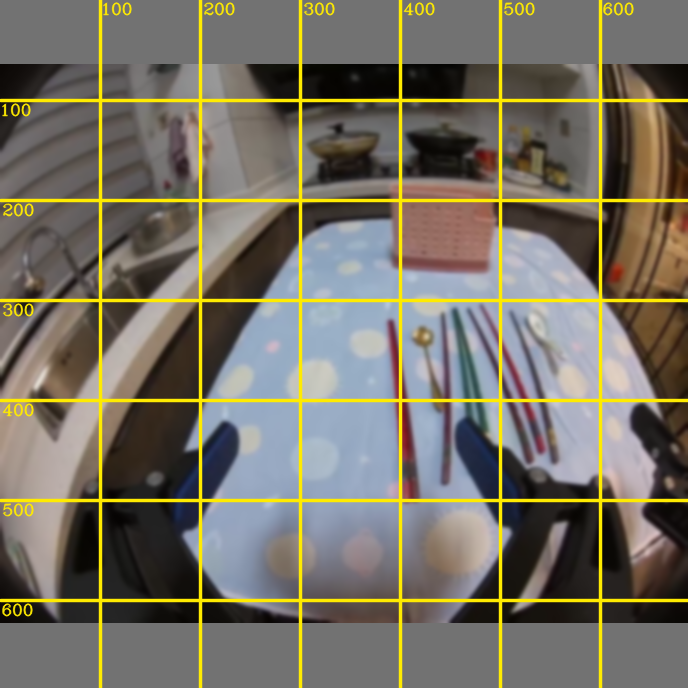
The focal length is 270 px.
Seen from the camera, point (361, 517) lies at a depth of 19.6 cm.
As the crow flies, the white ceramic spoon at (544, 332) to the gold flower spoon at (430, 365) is 19.1 cm.
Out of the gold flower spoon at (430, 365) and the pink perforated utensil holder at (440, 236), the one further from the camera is the pink perforated utensil holder.
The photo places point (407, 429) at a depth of 24.8 cm.
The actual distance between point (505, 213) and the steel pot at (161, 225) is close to 120.5 cm.
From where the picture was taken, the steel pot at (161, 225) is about 67.1 cm away.
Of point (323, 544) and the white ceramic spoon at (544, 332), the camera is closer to point (323, 544).
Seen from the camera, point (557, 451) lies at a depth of 19.2 cm.
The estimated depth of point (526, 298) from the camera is 36.3 cm.
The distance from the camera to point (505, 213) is 74.3 cm.
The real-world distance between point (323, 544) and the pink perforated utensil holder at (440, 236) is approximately 45.2 cm.
